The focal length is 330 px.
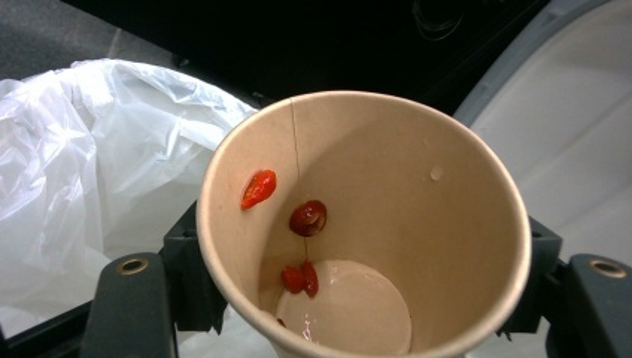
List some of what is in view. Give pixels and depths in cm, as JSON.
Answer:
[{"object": "raised lid", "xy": [567, 134], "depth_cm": 14.5}, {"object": "pale plastic bag", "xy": [91, 166], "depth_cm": 14.2}, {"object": "brown paper cup", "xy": [418, 196], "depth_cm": 10.4}]

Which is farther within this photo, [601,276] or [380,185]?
[380,185]

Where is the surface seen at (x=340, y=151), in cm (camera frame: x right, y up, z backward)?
(0.8, 0.9, -10.7)

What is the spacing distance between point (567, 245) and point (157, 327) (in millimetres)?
153

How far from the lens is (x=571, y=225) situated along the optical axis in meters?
0.13

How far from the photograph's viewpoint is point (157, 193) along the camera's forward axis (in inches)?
7.09

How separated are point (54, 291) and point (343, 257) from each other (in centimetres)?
12.0

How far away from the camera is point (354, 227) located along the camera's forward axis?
0.13 m

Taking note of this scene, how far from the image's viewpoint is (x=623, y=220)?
11.6cm

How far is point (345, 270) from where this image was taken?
0.462 ft

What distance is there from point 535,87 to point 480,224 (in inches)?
5.00

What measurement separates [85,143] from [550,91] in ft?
0.72

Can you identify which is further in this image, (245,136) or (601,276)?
(245,136)

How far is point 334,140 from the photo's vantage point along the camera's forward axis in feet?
0.34

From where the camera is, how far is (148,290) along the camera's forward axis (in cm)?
5.9

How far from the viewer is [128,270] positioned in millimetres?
64

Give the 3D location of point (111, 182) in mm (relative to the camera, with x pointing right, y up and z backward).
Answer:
(-99, -2, -157)

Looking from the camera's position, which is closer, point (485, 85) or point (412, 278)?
point (412, 278)
